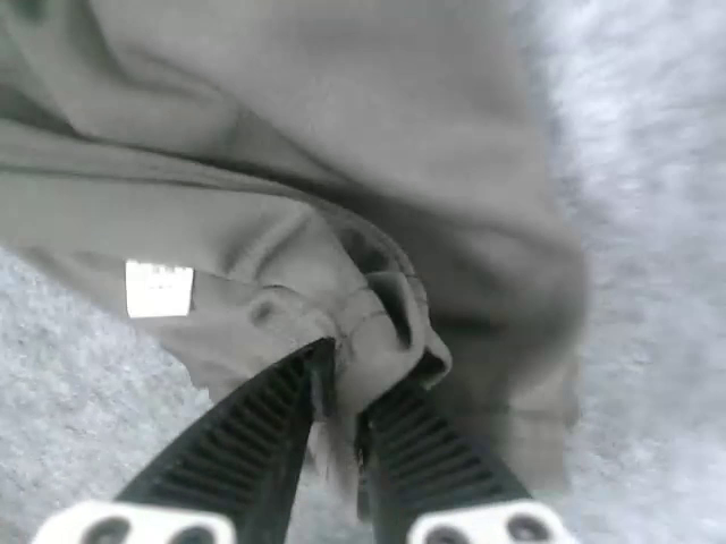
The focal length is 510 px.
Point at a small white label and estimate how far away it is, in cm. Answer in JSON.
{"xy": [160, 289], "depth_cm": 15.4}
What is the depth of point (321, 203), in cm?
14.5
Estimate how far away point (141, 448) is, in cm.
20.3
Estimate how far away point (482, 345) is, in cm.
16.0
